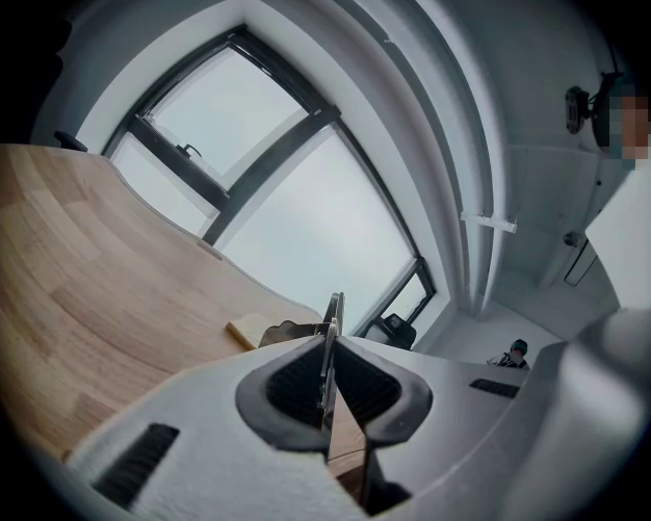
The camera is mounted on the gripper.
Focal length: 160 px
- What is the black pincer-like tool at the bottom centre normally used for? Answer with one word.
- Gripping
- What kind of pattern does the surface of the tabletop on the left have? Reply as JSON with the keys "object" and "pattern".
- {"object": "tabletop", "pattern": "wood grain"}
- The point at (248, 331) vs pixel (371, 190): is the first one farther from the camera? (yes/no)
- No.
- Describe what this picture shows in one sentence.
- A fisheye view from a gripper with black jaws shows a wooden surface beside large dark-framed windows in a white room, with people in view on the right.
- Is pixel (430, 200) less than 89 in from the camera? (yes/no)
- Yes.
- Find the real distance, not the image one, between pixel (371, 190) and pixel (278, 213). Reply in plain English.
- It's about 30.3 in.
